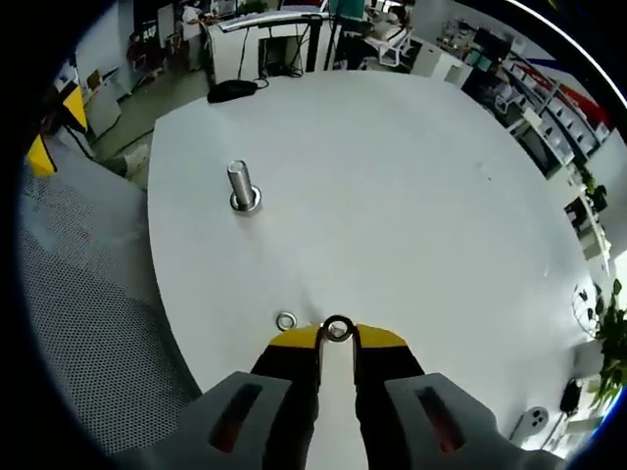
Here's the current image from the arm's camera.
Query: Please report how much more distance separates the camera from the spot at pixel column 416, row 225 than from the spot at pixel column 204, row 277.
A) 6.7 cm B) 3.8 cm C) 11.7 cm D) 20.4 cm
Result: A) 6.7 cm
Query: From where this photo was taken, how far away is the spot at pixel column 303, row 124?
A) 30.7 cm B) 43.5 cm
Result: A) 30.7 cm
Query: whether the spot at pixel column 300, row 208 is farther from the viewer than the spot at pixel column 225, row 139
A) Yes B) No
Result: B) No
